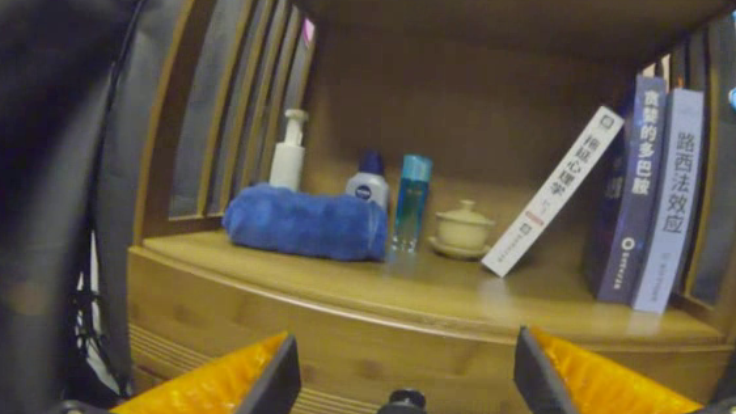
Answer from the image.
> Based on this photo, what's the distance between the drawer knob near (401,413) and the spot at pixel (542,291)? In mm, please. Leave out the unit.
226
> what's the real distance the spot at pixel (609,358) to the spot at pixel (622,178)
In mm, please. Leave out the unit.
215
> Estimate the real-world distance between the spot at pixel (244,277) and the spot at pixel (621,229). In mm, please. Leave out the unit.
349
> Tell me how far into the scene the spot at pixel (622,178) sits, measured from the camera. In mm, please. Leave out the unit.
380
> farther from camera: the spot at pixel (542,291) or the drawer knob near (401,413)?
spot at pixel (542,291)
> Compute the norm of the vector from the spot at pixel (88,112) to the spot at pixel (143,237). In mm, please. Leave out the unit.
460
> Does the camera see the spot at pixel (88,112) at a greater distance than the spot at pixel (143,237)? (yes/no)
Yes
> How much extra depth does the spot at pixel (244,277) have over the spot at pixel (609,358)? In mm, please. Leave out the unit.
67
